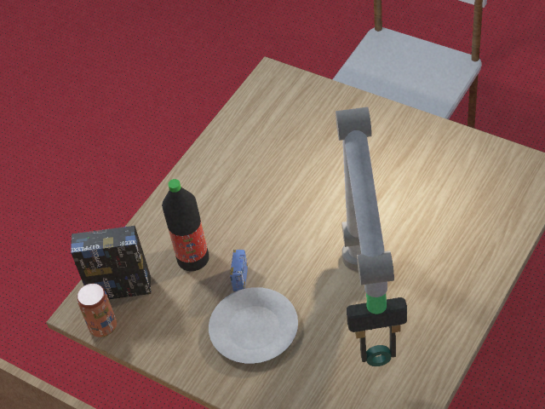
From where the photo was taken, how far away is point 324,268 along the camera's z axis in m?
2.892

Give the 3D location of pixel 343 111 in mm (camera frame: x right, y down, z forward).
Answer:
(155, -203, 2383)

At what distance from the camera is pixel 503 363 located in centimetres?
359.7

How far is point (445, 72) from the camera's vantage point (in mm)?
3823

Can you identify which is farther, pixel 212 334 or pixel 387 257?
pixel 212 334

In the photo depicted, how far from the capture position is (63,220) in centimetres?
417.0

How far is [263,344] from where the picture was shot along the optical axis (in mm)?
2757

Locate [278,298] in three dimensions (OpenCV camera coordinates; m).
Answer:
(0.016, 0.243, 2.827)

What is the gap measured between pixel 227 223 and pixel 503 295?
2.525 ft

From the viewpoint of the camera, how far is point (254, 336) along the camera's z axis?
2.776 metres

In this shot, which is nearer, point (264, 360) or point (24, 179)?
point (264, 360)

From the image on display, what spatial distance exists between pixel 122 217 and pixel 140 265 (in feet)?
4.523

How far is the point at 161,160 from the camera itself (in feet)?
14.161

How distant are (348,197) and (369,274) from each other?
1.175 ft

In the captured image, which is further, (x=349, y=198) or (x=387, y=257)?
(x=349, y=198)

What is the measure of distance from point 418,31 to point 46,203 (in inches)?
67.25

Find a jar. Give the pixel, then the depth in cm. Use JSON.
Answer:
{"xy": [96, 310], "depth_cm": 272.7}

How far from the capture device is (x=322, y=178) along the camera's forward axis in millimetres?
3091
